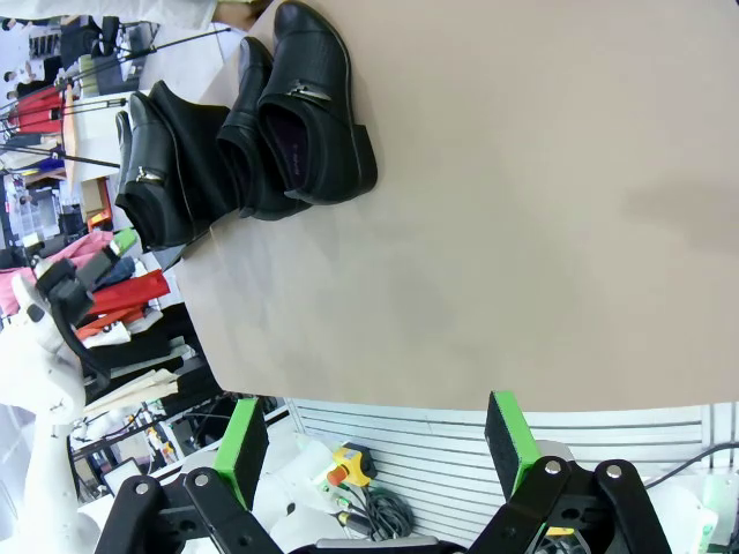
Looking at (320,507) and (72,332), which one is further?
(320,507)

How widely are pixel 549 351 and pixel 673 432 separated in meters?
0.251

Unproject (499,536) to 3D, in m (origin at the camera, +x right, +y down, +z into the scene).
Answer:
(0.028, 0.054, 0.077)

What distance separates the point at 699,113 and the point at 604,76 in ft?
0.267

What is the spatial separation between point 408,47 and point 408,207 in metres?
0.170

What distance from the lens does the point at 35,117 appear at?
262.3cm

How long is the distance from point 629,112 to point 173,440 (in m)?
3.261

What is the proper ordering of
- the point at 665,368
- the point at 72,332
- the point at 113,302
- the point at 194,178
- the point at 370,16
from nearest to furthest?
1. the point at 665,368
2. the point at 370,16
3. the point at 72,332
4. the point at 194,178
5. the point at 113,302

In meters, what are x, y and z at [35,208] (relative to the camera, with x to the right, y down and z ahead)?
(-3.674, -0.843, 3.533)

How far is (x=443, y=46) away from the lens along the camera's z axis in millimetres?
351

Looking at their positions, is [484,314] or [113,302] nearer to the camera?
[484,314]

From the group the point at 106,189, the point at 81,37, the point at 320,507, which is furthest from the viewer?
the point at 106,189

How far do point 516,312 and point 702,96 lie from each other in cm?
26.2

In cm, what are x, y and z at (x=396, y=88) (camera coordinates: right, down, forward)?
(2.9, -20.5, 40.6)

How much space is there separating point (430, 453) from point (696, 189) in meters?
0.664

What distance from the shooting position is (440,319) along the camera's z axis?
46.3 cm

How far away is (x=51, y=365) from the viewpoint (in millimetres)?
467

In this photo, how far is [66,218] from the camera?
3024 millimetres

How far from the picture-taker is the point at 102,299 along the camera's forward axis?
172.3 centimetres

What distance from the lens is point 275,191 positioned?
500mm

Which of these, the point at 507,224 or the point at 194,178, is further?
the point at 194,178

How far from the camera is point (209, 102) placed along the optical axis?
678mm

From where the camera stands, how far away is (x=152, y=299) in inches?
74.27
